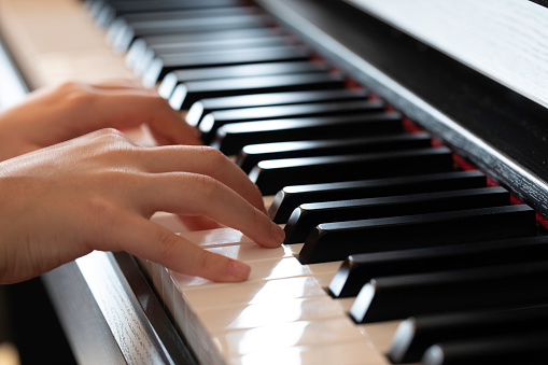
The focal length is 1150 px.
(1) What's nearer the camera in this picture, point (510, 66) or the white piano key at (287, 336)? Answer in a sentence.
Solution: The white piano key at (287, 336) is closer.
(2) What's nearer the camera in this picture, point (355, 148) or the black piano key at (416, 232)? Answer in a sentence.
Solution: The black piano key at (416, 232) is closer.
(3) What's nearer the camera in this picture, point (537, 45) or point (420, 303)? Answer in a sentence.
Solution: Point (420, 303) is closer.
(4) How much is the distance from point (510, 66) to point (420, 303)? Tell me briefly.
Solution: 136 mm or so.
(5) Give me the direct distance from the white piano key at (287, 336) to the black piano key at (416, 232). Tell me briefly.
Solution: 78 mm or so.
